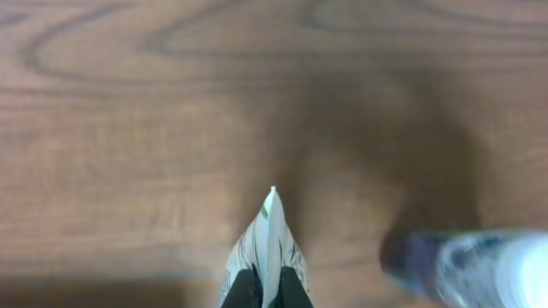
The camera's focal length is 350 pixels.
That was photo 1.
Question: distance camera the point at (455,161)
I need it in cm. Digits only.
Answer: 28.1

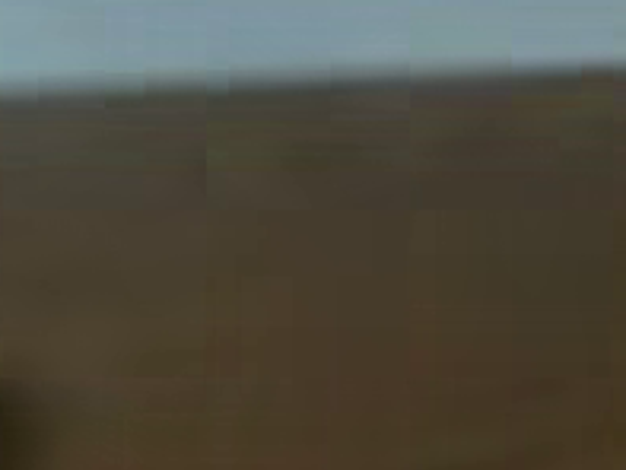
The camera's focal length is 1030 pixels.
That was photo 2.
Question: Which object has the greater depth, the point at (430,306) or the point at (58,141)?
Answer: point at (58,141)

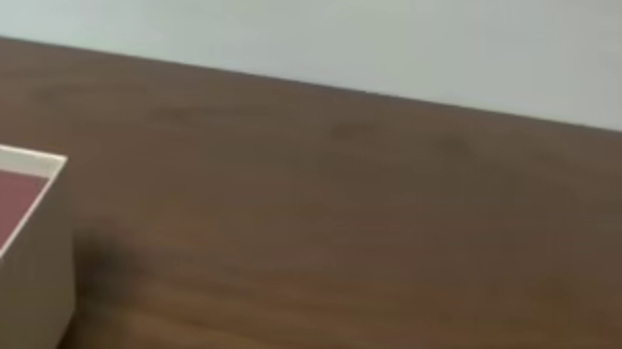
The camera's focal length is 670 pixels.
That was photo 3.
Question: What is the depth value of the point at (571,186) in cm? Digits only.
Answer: 51.7

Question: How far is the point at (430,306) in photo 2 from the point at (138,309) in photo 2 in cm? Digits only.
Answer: 11.8

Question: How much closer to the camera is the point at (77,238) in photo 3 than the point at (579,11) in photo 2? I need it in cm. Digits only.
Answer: 20.3

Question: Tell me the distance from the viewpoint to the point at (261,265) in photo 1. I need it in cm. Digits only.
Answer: 8.6

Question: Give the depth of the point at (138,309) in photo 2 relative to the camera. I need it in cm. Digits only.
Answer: 42.3

